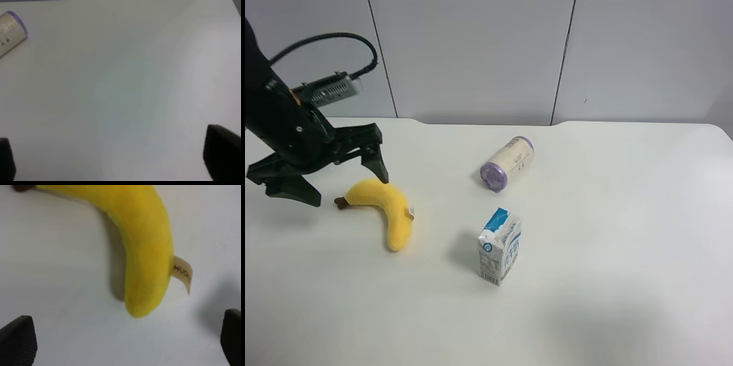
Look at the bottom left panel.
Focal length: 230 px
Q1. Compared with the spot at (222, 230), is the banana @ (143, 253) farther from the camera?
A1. No.

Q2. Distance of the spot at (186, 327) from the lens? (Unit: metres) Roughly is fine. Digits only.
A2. 0.28

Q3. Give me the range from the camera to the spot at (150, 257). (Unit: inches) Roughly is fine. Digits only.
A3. 8

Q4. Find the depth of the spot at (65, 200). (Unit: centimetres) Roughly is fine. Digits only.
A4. 21

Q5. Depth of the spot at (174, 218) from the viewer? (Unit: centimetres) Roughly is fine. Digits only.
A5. 24

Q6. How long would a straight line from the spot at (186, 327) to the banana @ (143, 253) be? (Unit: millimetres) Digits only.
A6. 137

